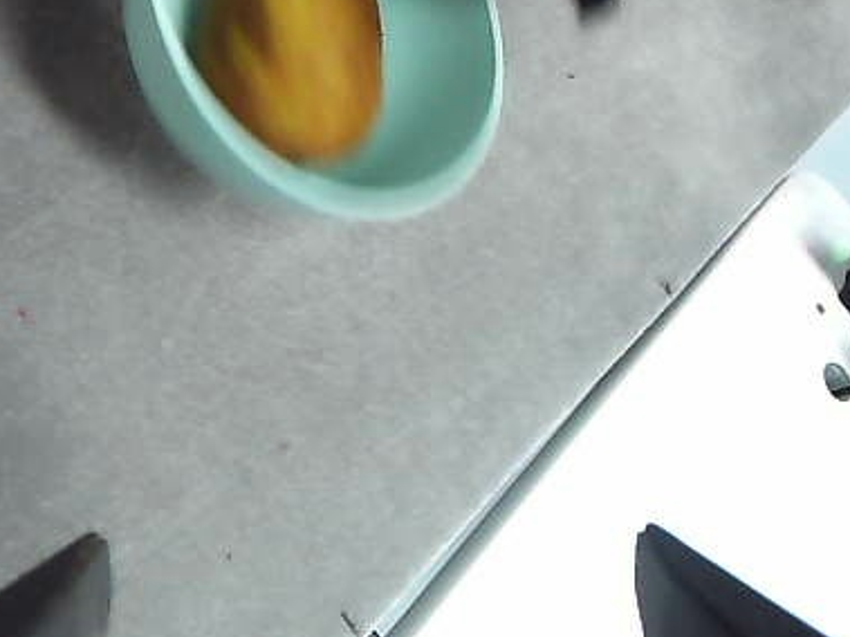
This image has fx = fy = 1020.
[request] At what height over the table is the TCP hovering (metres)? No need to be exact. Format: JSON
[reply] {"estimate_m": 0.20}
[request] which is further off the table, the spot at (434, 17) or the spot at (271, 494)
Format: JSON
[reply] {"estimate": "spot at (434, 17)"}
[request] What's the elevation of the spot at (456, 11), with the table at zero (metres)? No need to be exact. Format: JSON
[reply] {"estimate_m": 0.06}
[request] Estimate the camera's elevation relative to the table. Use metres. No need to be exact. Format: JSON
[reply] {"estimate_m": 0.30}
